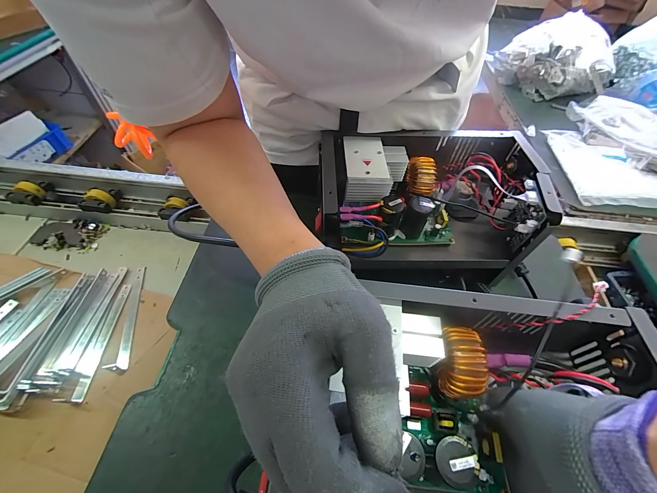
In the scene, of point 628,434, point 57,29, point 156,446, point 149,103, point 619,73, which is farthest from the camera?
point 619,73

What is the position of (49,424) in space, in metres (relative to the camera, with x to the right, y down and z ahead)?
(-0.363, 0.232, 0.372)

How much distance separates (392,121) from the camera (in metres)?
0.362

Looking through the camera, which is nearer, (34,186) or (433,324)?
(433,324)

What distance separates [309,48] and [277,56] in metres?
0.029

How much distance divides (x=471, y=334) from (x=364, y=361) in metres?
0.159

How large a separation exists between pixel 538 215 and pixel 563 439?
0.819 ft

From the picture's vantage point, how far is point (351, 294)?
152mm

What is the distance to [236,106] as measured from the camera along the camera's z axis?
0.295 m

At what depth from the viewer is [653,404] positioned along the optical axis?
14.1cm

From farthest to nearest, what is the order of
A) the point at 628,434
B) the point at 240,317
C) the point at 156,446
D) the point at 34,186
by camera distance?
1. the point at 34,186
2. the point at 240,317
3. the point at 156,446
4. the point at 628,434

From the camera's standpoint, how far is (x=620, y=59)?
0.850 metres

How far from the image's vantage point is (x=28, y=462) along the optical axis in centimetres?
35.0

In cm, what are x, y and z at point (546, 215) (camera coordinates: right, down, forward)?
(24.2, -3.4, 31.8)

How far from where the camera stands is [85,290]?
465mm

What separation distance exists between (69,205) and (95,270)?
0.493 ft

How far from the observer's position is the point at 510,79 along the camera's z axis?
83.5cm

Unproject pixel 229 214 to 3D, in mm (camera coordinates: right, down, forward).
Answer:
(-79, -25, 227)

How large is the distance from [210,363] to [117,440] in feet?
0.361

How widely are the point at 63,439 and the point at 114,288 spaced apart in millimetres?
214

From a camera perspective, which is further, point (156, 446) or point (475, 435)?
point (156, 446)

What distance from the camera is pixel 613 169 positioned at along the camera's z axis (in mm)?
599
